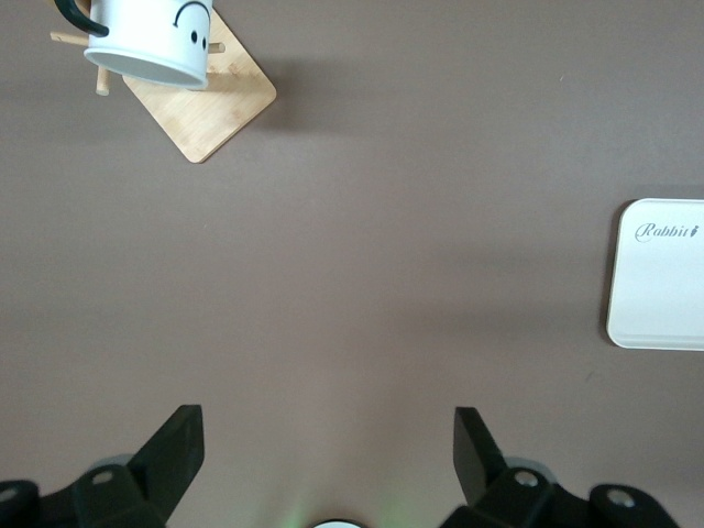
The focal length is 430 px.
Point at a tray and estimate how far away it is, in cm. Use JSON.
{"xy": [660, 275], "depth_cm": 62.0}
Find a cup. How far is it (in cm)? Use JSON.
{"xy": [150, 37], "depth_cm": 32.3}
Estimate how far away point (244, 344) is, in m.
0.662
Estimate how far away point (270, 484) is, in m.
0.699
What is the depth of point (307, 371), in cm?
66.5
